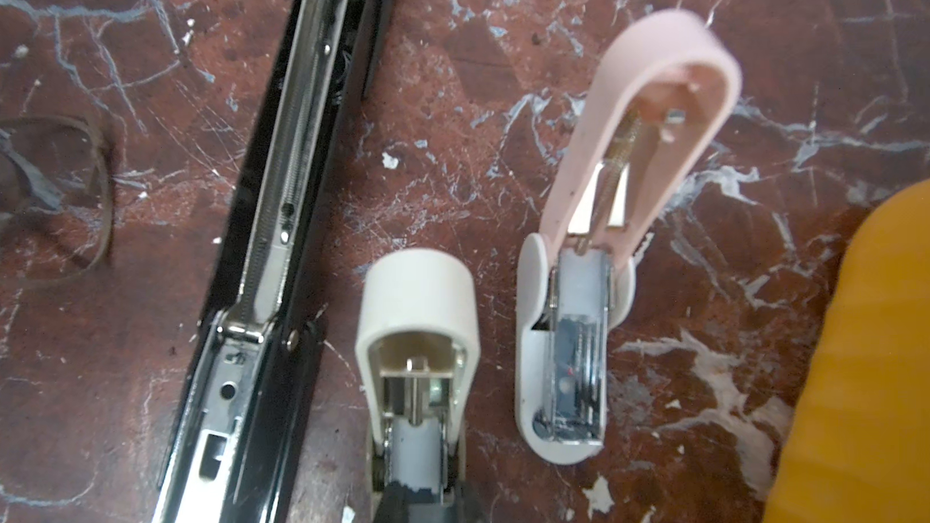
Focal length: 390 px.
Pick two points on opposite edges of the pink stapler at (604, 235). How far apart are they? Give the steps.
Physical size ≈ 10.7 cm
Edges: (526, 439), (691, 13)
Apparent size = √((691 - 526)² + (439 - 13)²) = 457 px
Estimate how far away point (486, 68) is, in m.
0.142
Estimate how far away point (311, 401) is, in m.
0.129
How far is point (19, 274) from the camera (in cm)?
13.2
